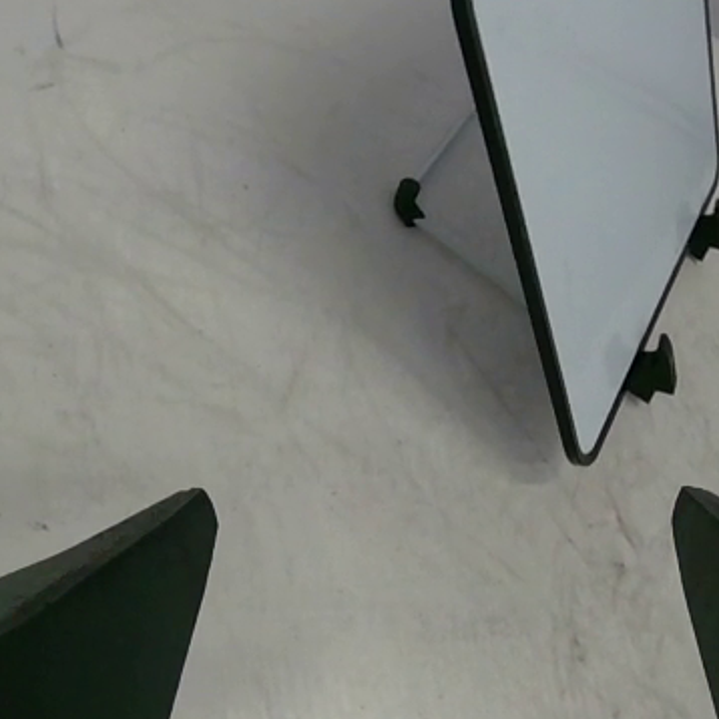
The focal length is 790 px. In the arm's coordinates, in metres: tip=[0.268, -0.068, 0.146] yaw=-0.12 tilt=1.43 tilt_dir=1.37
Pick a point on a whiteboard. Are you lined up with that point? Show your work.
Whiteboard: pixel (581, 17)
Going straight down, the gripper lands at: (234, 655)
Offset right in the image ≈ 0.070 m
Offset up in the image ≈ 0.226 m
Image right, in the arm's axes = (cos(yaw), sin(yaw)) = (cos(-0.12), sin(-0.12)) = (0.993, -0.120)
Image up, in the arm's axes = (-sin(yaw), cos(yaw)) = (0.120, 0.993)
Move = offset right · image right + offset up · image up = 0.070 · (0.993, -0.120) + 0.226 · (0.120, 0.993) = (0.097, 0.216) m
Target = tip + move = (0.268, -0.068) + (0.097, 0.216) = (0.365, 0.148) m
Distance to move = √(0.097² + 0.216²) = 0.237 m
Lined up (within 0.02 m)? 0.237 ≥ 0.02, so no
